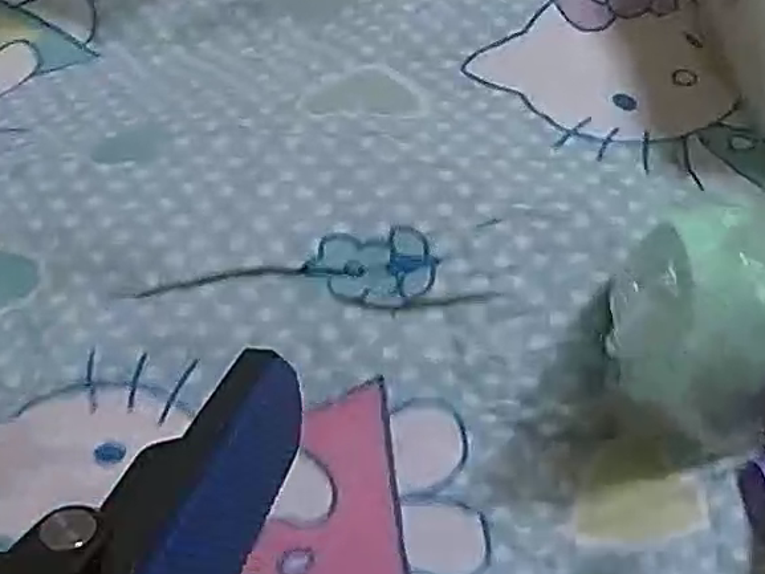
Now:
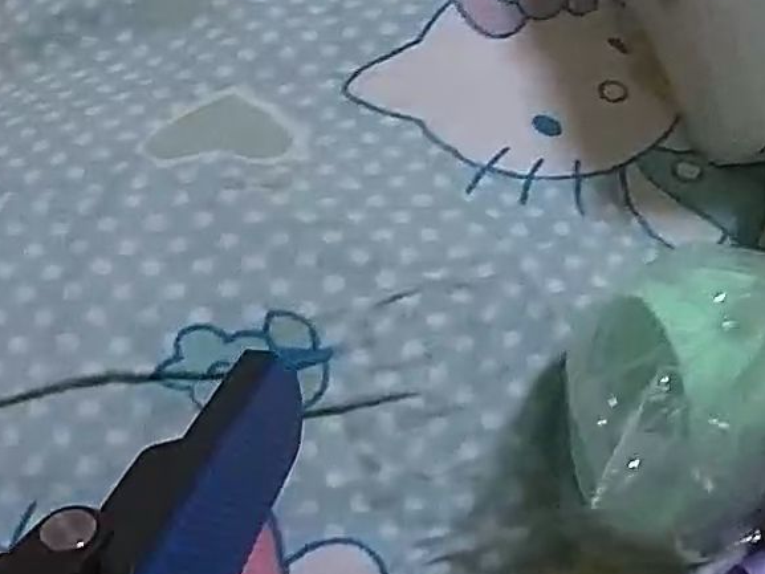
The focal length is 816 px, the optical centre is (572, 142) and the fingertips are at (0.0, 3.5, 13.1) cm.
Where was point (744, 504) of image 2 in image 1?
[751, 397]
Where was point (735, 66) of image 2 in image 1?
out of view
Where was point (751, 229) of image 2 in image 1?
out of view
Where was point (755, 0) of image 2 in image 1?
out of view
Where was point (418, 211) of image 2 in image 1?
[514, 160]
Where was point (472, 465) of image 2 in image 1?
[539, 354]
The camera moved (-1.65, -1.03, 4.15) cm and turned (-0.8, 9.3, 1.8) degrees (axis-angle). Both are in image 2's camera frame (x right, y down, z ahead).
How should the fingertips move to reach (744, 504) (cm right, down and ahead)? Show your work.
Same point in image 1: (751, 397)
Lens distortion: too large to triangulate
Estimated depth ≈ 11.2 cm
Right of the camera ≈ 2.6 cm
Down from the camera ≈ 5.4 cm
From the fingertips = (right, down, depth) - fingertips = (2.6, 5.4, 11.2) - (0.0, 3.5, 13.1) = (2.6, 1.9, -1.9) cm
Would the fingertips close on that exact spot? maybe
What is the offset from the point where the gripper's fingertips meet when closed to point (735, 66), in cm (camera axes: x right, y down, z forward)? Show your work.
Same point in image 1: out of view, so can't triangulate
Estimated depth ≈ 17.5 cm
Right of the camera = (x - centre x) × depth / focal length = (735 - 572) × 17.5 / 816 = 3.5 cm
Down from the camera = (y - centre y) × depth / focal length = (66 - 142) × 17.5 / 816 = -1.6 cm
From the fingertips = (right, down, depth) - fingertips = (3.5, -1.6, 17.5) - (0.0, 3.5, 13.1) = (3.5, -5.1, 4.4) cm
Would the fingertips close on that exact spot? no
